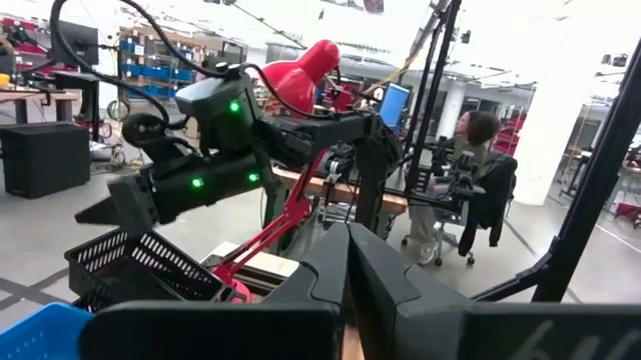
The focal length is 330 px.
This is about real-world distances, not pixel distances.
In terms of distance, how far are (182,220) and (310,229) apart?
1.181 meters

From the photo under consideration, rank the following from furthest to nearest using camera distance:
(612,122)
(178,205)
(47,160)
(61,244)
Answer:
(47,160) → (61,244) → (612,122) → (178,205)

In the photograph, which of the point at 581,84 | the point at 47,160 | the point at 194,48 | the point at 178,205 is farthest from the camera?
the point at 194,48

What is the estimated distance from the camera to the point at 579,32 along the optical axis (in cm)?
414.1

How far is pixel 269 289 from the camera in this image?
0.765 m

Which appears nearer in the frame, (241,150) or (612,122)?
(241,150)

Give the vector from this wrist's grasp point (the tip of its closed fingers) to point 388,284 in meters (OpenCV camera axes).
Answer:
(0.003, 0.002, -0.044)

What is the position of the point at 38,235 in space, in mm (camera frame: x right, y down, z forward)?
(-2052, 384, 2317)

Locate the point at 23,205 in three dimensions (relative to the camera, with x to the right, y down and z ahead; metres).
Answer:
(-2.495, 0.192, 2.676)

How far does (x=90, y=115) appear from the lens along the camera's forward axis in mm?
3775

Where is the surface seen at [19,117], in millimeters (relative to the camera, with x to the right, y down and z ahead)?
(-2904, -624, 3076)

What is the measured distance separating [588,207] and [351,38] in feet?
15.821

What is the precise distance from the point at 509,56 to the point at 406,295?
5.375m

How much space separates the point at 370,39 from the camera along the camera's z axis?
4.812 meters

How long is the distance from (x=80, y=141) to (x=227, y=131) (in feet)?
11.707

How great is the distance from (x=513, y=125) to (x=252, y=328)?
18.829 ft

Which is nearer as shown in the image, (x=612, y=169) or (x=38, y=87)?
(x=612, y=169)

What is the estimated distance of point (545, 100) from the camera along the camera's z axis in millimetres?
4449

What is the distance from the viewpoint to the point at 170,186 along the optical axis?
13.88 inches

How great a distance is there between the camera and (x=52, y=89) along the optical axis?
3286 millimetres

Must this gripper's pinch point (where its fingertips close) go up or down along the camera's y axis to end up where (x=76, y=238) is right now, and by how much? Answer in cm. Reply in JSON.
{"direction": "down", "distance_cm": 39.6}

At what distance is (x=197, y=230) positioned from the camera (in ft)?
9.157

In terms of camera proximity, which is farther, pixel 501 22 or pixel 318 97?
pixel 501 22

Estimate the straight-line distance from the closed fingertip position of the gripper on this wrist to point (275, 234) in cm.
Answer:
58.2

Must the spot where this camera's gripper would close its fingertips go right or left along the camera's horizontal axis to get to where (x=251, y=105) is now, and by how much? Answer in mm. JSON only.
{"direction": "left", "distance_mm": 88}

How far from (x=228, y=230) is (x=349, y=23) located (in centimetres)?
360.0

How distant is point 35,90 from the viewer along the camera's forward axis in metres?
2.964
